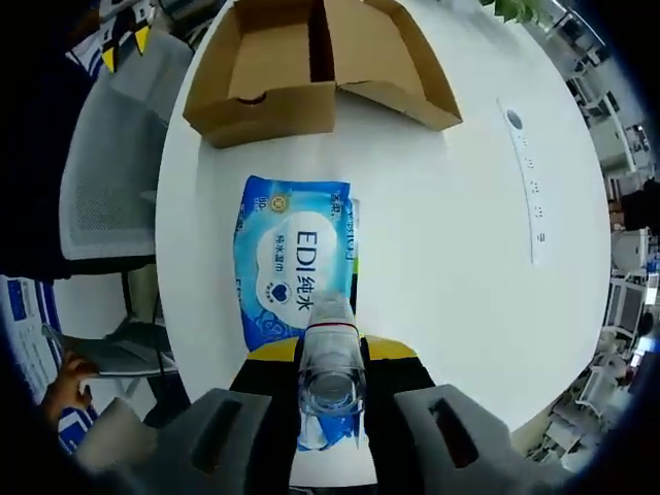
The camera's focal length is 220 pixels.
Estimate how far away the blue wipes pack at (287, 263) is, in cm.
21.1
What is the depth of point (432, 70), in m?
0.205
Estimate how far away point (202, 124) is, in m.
0.172
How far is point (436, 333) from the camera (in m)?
0.231
